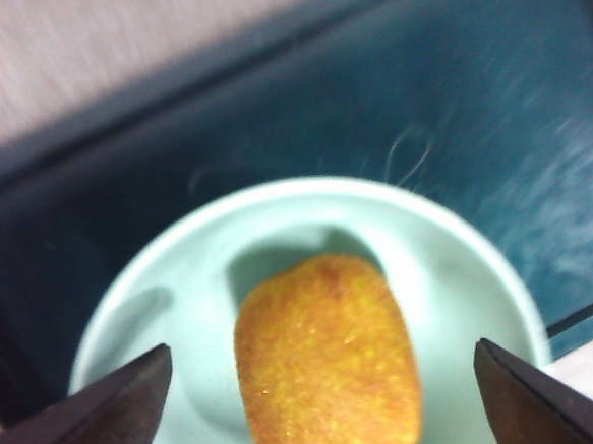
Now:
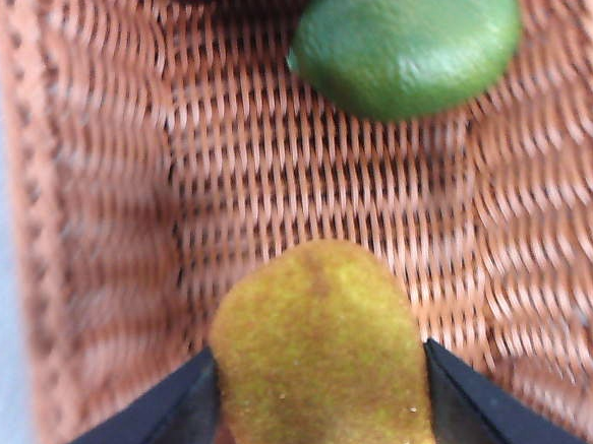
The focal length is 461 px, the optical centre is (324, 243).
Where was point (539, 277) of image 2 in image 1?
out of view
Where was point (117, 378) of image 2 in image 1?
out of view
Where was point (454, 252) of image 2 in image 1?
out of view
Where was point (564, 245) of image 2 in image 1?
out of view
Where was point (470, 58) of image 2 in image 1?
out of view
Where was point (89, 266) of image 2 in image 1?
out of view
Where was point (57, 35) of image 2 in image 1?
out of view
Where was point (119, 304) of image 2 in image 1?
out of view
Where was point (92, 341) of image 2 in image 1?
out of view
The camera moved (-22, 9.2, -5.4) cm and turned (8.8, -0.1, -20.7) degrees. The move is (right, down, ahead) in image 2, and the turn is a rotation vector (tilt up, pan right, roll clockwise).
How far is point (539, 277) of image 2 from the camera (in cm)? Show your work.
In image 1: out of view, so can't triangulate
Depth ≈ 17.8 cm
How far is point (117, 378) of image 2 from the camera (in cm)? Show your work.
In image 1: out of view, so can't triangulate
Depth ≈ 15.3 cm
